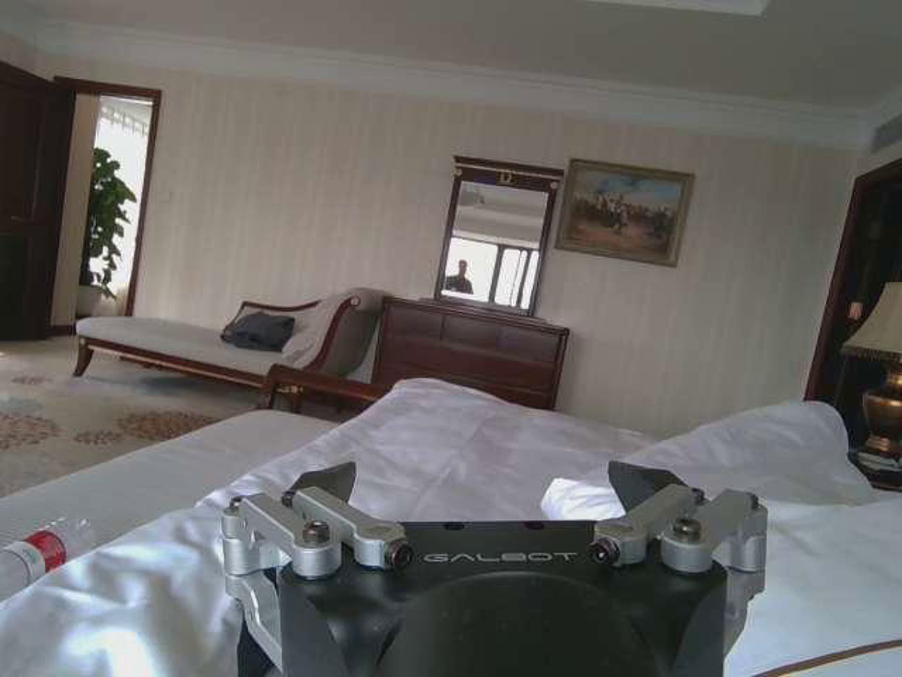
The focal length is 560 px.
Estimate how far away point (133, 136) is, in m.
4.258
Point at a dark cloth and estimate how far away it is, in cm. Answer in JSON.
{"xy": [258, 330], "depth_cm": 349.3}
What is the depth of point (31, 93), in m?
4.026
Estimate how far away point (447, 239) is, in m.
3.775
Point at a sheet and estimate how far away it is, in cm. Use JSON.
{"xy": [443, 452], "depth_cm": 111.5}
